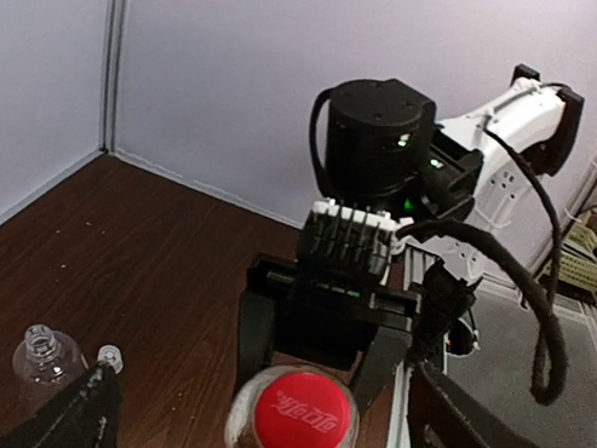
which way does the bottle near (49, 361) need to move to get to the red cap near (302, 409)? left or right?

right

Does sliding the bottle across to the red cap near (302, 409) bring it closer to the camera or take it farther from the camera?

closer

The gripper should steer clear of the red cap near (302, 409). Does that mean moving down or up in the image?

up

